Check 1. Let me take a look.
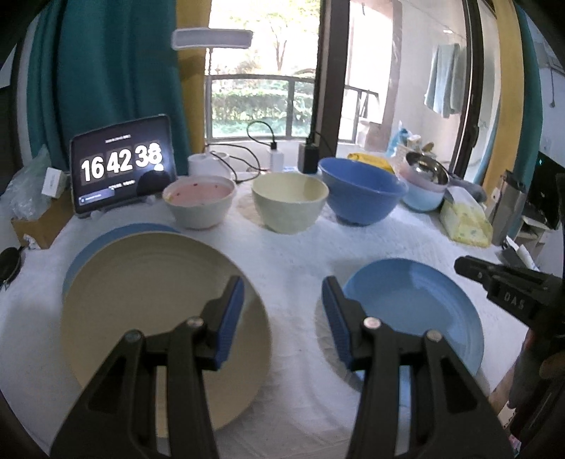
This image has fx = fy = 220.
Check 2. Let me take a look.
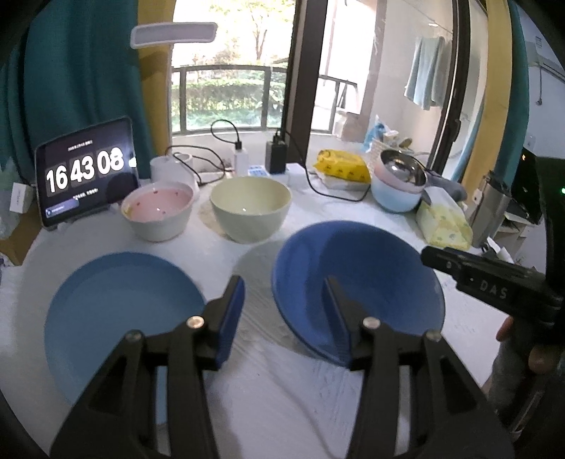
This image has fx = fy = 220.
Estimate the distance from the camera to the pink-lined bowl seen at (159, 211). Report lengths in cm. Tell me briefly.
Roughly 33.0 cm.
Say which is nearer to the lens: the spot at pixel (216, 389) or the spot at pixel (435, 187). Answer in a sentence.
The spot at pixel (216, 389) is the nearer one.
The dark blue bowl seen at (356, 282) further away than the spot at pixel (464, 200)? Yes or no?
no
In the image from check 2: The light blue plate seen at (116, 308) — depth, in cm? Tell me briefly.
Estimated at 18.8 cm.
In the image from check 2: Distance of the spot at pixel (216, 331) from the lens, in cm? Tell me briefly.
Maybe 7.4 cm.
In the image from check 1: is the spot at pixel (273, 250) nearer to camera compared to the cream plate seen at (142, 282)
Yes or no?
no
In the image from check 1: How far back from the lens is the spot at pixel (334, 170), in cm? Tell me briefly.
Roughly 39.6 cm.
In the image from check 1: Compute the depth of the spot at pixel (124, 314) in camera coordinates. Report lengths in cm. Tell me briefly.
15.9 cm.
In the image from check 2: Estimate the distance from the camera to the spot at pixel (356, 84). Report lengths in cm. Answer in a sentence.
The camera is 185.3 cm from the spot at pixel (356, 84).
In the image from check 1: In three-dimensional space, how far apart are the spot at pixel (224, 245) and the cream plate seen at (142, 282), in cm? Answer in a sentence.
I'd say 13.7 cm.
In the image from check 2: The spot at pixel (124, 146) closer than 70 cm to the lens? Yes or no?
yes
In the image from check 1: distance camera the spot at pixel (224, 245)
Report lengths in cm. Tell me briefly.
Looks like 30.1 cm.
